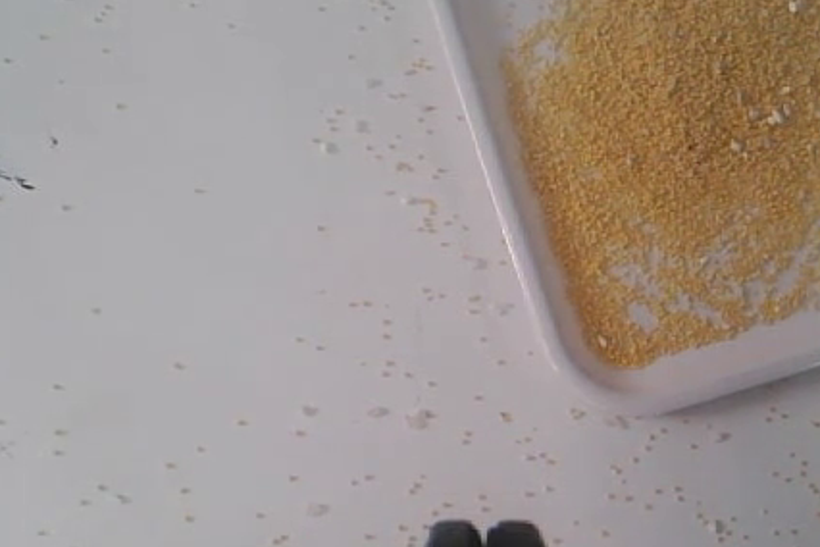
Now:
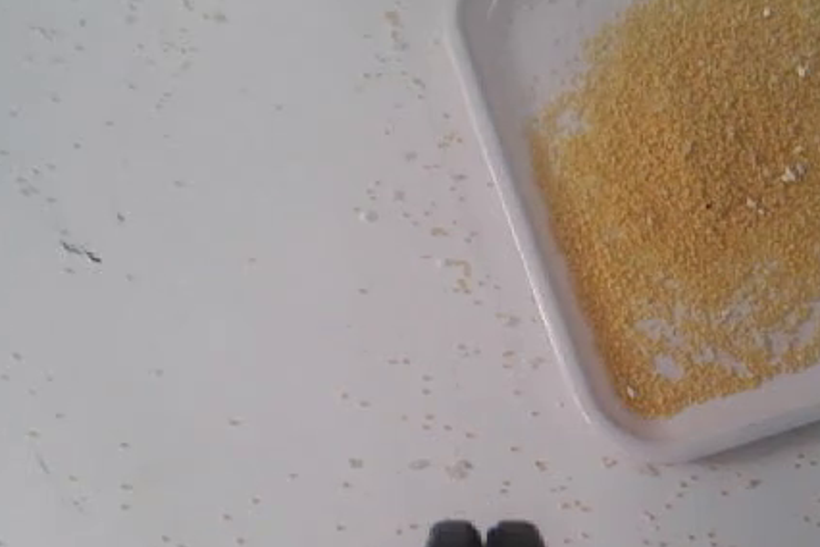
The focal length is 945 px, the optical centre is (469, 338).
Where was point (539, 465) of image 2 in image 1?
[504, 416]
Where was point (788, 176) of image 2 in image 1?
[774, 118]
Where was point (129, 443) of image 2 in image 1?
[66, 386]
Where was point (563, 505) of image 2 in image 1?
[527, 457]
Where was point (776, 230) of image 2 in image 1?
[760, 174]
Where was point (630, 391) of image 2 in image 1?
[601, 341]
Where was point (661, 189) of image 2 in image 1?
[642, 128]
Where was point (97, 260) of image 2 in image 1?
[29, 188]
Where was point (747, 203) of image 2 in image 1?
[731, 145]
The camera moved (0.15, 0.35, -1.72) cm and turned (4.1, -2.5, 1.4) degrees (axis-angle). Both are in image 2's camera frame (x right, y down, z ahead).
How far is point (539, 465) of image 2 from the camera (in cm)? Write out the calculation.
In image 1: (504, 416)
Lens distortion: small
Corrected for the turn = (504, 416) rotated by (-4.1, 2.5, -1.4) degrees = (549, 484)
Disparity in y = 484 - 465 = 19 px
Pixels from centre = 484 - 338 = 146 px
Depth = (focal length * move down - pixels from centre * move ahead) / disparity = (945 * 0.35 - 146 * (-1.72)) / 19 = (330.75 - (-251.12)) / 19 = 581.87 / 19 = 30.6 cm
